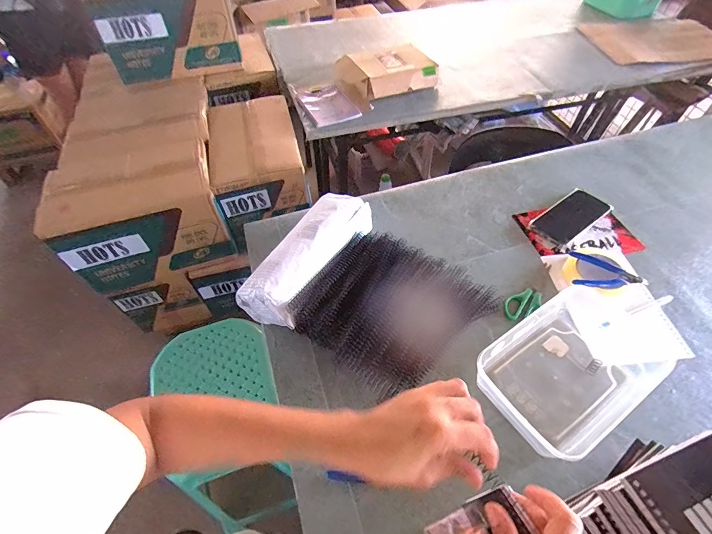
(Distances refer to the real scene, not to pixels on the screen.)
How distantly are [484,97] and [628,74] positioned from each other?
0.643 metres

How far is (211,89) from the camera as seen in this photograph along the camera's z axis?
1508mm

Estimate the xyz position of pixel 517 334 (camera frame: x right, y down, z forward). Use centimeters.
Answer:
(23.6, 9.9, 52.5)

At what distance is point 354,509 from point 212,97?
1.606 meters

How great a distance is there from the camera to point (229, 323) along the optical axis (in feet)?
2.985

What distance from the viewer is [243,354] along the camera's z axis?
0.880m

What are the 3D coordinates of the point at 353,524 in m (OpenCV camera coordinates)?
(-0.003, 0.309, 0.428)

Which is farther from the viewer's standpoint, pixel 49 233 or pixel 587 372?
pixel 49 233

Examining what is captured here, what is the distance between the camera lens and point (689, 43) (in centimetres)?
167.1

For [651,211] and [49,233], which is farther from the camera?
[49,233]

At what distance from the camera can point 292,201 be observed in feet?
3.854

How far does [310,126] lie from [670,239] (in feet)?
3.265

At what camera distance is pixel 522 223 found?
733mm

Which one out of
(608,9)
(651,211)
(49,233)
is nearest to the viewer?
(651,211)

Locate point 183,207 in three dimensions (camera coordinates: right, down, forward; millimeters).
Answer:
(-504, -174, 1059)

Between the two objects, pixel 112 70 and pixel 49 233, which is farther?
pixel 112 70

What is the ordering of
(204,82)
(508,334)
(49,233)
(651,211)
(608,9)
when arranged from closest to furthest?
(508,334) → (651,211) → (49,233) → (204,82) → (608,9)

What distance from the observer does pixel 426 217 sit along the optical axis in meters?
0.745

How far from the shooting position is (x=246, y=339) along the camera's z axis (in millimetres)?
894

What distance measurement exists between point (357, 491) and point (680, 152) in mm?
1045

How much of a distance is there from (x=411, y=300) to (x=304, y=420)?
10.93 inches

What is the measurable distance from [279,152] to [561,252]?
0.927m

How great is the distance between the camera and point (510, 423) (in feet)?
1.538
